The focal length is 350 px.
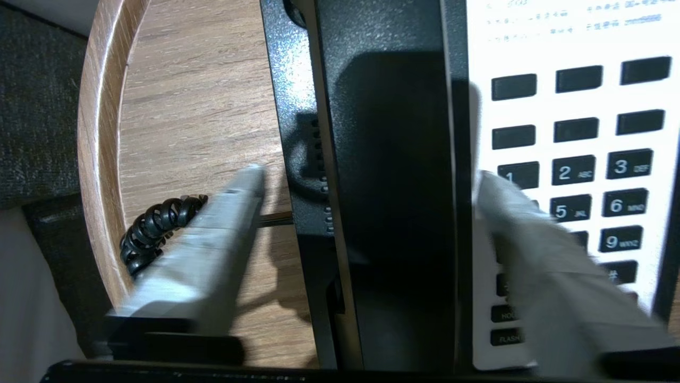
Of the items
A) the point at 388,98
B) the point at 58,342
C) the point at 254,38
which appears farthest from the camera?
the point at 58,342

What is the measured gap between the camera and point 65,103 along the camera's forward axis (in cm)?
49.0

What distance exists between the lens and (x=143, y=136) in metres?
0.171

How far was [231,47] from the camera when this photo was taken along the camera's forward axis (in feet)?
0.544

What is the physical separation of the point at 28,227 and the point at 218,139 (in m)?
0.451

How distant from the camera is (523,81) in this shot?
129 mm

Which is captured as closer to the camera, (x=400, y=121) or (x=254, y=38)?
(x=400, y=121)

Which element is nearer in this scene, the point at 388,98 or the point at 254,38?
the point at 388,98

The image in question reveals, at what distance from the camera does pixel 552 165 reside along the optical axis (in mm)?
136

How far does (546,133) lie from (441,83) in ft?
0.213

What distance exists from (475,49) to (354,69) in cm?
6.8

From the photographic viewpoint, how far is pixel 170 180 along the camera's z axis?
0.571ft

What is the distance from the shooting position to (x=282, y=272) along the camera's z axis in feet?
0.604

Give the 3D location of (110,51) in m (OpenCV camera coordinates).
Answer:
(-0.108, -0.068, 0.160)

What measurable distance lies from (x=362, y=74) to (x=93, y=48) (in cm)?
14.7

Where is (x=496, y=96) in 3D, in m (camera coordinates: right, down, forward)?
(0.060, -0.038, 0.131)

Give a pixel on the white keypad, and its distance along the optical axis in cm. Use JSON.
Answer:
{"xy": [573, 132], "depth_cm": 13.3}

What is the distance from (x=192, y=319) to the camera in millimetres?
61
